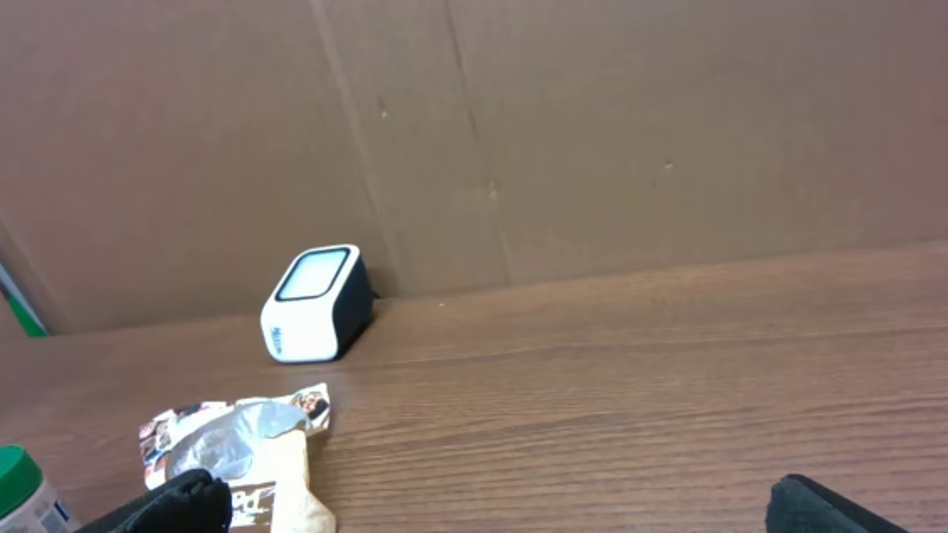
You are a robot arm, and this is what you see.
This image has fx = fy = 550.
tcp to the green lid near (7, 471) along the approach axis, how far
a. 32.0 centimetres
b. 52.8 centimetres
c. 19.4 centimetres
d. 87.2 centimetres
c
The green lid near (7, 471) sideways from the fingers: how far?
a. 32.2 centimetres to the left
b. 32.2 centimetres to the right
a
